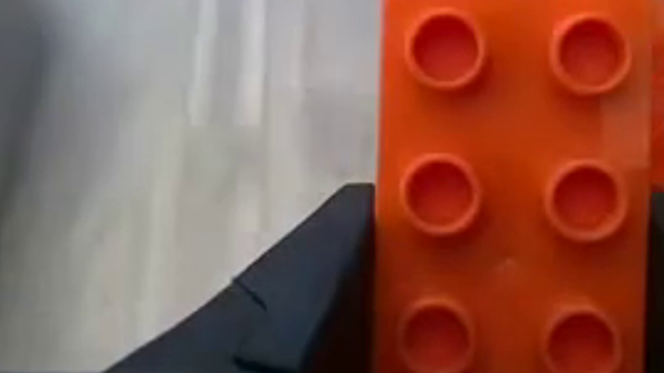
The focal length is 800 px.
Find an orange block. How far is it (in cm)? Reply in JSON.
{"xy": [519, 62], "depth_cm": 8.9}
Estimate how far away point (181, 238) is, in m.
0.268
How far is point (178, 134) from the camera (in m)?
0.288
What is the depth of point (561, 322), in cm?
8.6
